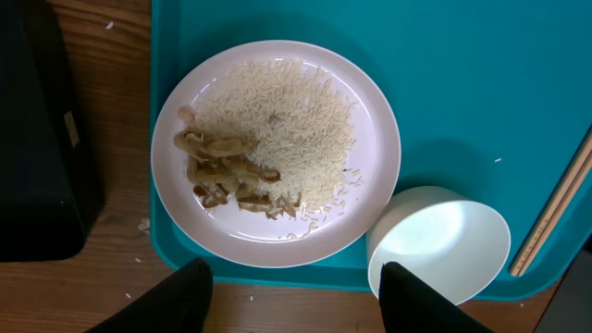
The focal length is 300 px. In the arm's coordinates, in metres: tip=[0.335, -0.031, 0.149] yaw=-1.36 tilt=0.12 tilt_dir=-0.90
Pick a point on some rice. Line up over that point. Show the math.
Rice: at (272, 103)
Spot straight below the gripper: (276, 141)
Offset right in the picture ~ -0.003 m
Offset up in the picture ~ 0.026 m
Picture right, in the arm's axes = (cos(yaw), sin(yaw)) = (cos(-1.36), sin(-1.36)) = (0.209, -0.978)
Picture up, in the arm's axes = (-sin(yaw), cos(yaw)) = (0.978, 0.209)
Move = offset right * picture right + offset up * picture up = -0.003 * (0.209, -0.978) + 0.026 * (0.978, 0.209) = (0.025, 0.008) m
Target = tip + move = (0.335, -0.031) + (0.025, 0.008) = (0.360, -0.023) m
Length of the move = sqrt(0.025**2 + 0.008**2) = 0.026 m
Lined up already (within 0.02 m)? 0.026 >= 0.02, so no
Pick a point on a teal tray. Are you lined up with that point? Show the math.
Teal tray: at (477, 65)
Spot straight below the gripper: (276, 141)
Offset right in the picture ~ 0.154 m
Offset up in the picture ~ 0.053 m
Picture right, in the arm's axes = (cos(yaw), sin(yaw)) = (cos(-1.36), sin(-1.36)) = (0.209, -0.978)
Picture up, in the arm's axes = (-sin(yaw), cos(yaw)) = (0.978, 0.209)
Move = offset right * picture right + offset up * picture up = 0.154 * (0.209, -0.978) + 0.053 * (0.978, 0.209) = (0.084, -0.140) m
Target = tip + move = (0.335, -0.031) + (0.084, -0.140) = (0.419, -0.171) m
Length of the move = sqrt(0.084**2 + (-0.140)**2) = 0.163 m
Lined up (within 0.02 m)? 0.163 >= 0.02, so no
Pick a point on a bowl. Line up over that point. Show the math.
Bowl: at (440, 232)
Spot straight below the gripper: (276, 141)
Offset right in the picture ~ 0.157 m
Offset up in the picture ~ -0.100 m
Picture right, in the arm's axes = (cos(yaw), sin(yaw)) = (cos(-1.36), sin(-1.36)) = (0.209, -0.978)
Picture up, in the arm's axes = (-sin(yaw), cos(yaw)) = (0.978, 0.209)
Move = offset right * picture right + offset up * picture up = 0.157 * (0.209, -0.978) + (-0.100) * (0.978, 0.209) = (-0.065, -0.174) m
Target = tip + move = (0.335, -0.031) + (-0.065, -0.174) = (0.270, -0.205) m
Length of the move = sqrt((-0.065)**2 + (-0.174)**2) = 0.186 m
Lined up already (within 0.02 m)? 0.186 >= 0.02, so no
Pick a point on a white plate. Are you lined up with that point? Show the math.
White plate: at (260, 241)
Spot straight below the gripper: (276, 141)
Offset right in the picture ~ -0.016 m
Offset up in the picture ~ -0.098 m
Picture right, in the arm's axes = (cos(yaw), sin(yaw)) = (cos(-1.36), sin(-1.36)) = (0.209, -0.978)
Picture up, in the arm's axes = (-sin(yaw), cos(yaw)) = (0.978, 0.209)
Move = offset right * picture right + offset up * picture up = -0.016 * (0.209, -0.978) + (-0.098) * (0.978, 0.209) = (-0.099, -0.005) m
Target = tip + move = (0.335, -0.031) + (-0.099, -0.005) = (0.236, -0.036) m
Length of the move = sqrt((-0.099)**2 + (-0.005)**2) = 0.099 m
Lined up (within 0.02 m)? 0.099 >= 0.02, so no
